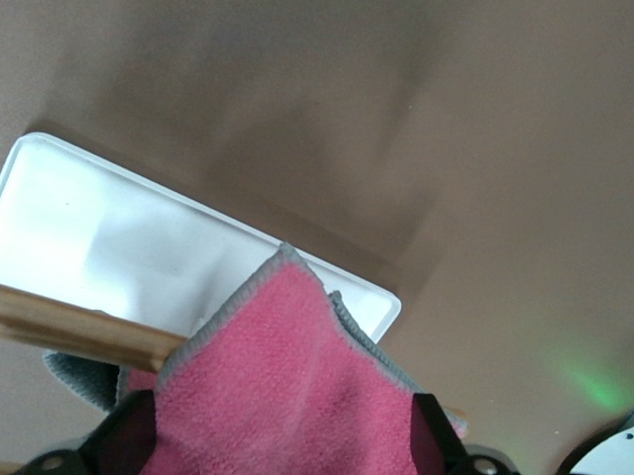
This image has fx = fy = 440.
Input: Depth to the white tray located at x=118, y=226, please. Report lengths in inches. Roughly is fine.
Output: 9 in
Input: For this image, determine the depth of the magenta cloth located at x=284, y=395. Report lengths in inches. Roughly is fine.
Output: 7 in
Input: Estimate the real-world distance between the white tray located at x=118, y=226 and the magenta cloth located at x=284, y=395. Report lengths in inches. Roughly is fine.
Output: 5 in
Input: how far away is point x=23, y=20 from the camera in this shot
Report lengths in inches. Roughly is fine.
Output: 7 in
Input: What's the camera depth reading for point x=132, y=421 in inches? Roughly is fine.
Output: 5 in
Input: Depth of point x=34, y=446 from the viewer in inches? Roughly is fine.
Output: 10 in
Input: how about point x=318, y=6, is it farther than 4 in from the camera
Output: yep
